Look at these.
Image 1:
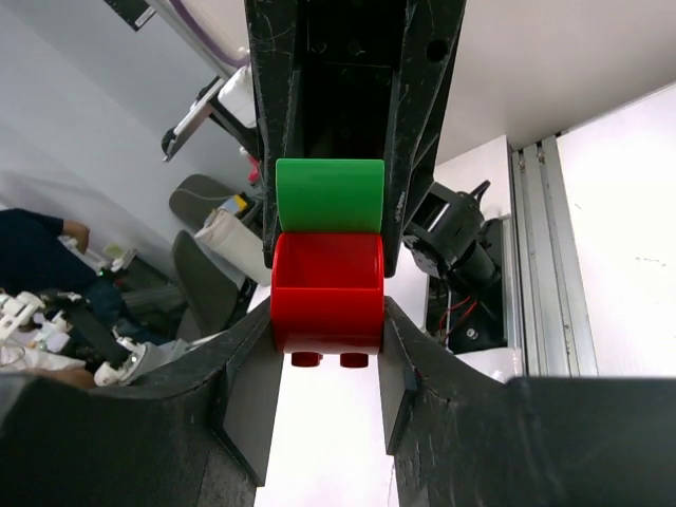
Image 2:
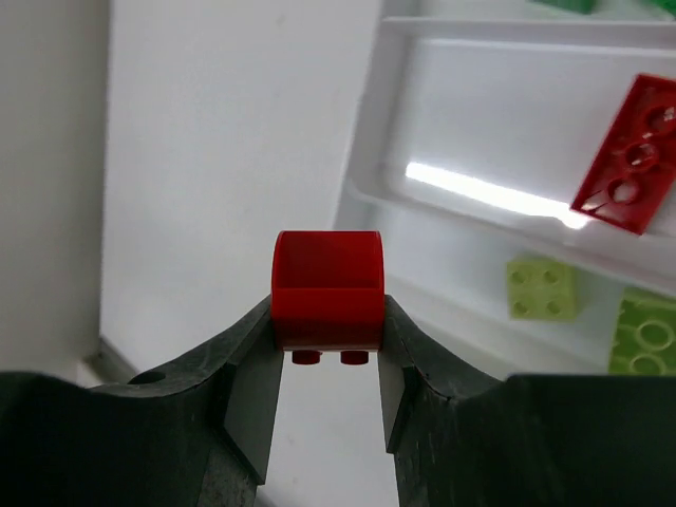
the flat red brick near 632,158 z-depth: 0.2m
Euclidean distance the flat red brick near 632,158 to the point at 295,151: 0.2m
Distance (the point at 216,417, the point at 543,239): 0.2m
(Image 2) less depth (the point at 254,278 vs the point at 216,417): the point at 216,417
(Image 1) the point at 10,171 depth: 2.4m
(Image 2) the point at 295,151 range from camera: 0.3m
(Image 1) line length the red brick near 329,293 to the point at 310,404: 0.5m
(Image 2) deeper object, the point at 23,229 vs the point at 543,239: the point at 23,229
